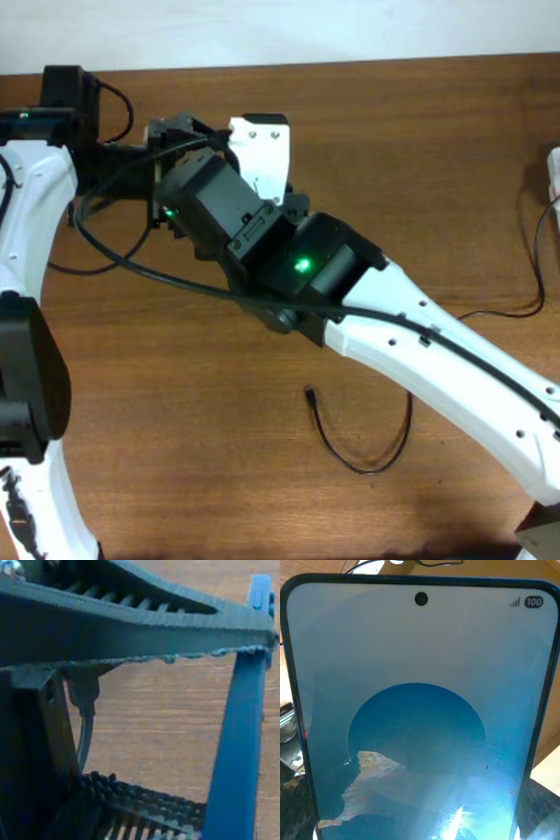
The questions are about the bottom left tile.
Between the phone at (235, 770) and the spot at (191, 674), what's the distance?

~34.2 centimeters.

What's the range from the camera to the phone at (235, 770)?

~9.1 centimeters.

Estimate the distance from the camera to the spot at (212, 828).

~8.3 centimeters.

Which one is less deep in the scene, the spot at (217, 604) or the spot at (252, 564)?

The spot at (217, 604).

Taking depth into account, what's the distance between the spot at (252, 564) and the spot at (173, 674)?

~15.4 centimeters.

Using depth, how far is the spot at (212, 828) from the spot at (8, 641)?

~5.8 centimeters.

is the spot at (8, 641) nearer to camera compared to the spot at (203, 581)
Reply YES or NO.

YES.

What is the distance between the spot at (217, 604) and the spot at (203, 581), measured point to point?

~37.4 centimeters.

